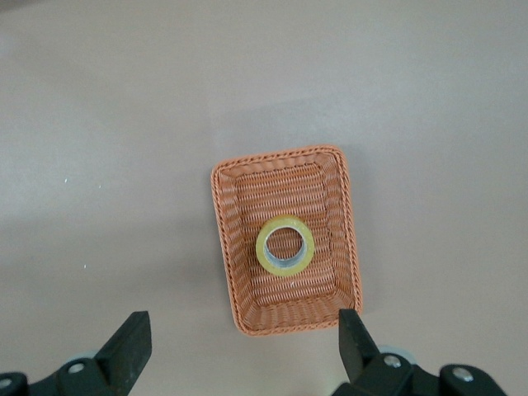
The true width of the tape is eleven centimetres.
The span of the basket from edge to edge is twenty-four centimetres.
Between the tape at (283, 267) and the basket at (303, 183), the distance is seventeen centimetres.
